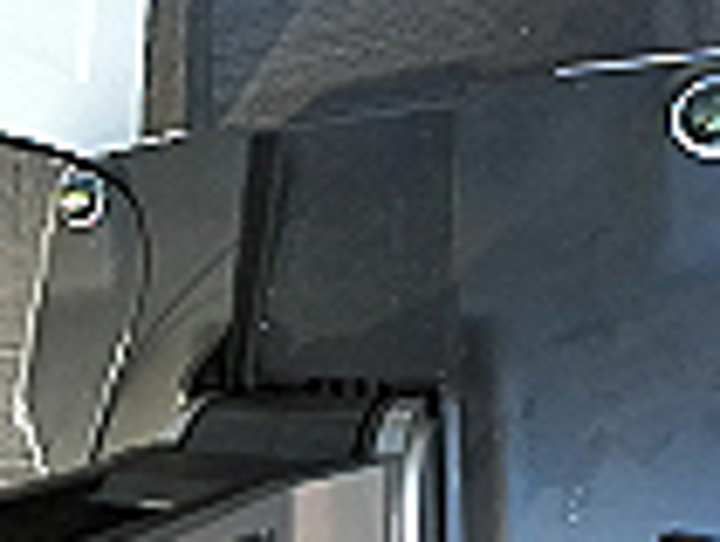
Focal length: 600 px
Estimate depth: point (517,133). Answer in centimeters.
=> 45.0 cm.
Which has the larger depth value, point (140,339) or point (339,85)?
=> Point (339,85).
which is deeper point (654,456) or point (174,195)
=> Point (174,195).
Point (243,277) closer than 30 cm to the lens? Reply YES or NO.
=> NO.
If I'm looking through this camera, how far away is point (229,174) in centimeters?
=> 54.6 cm.
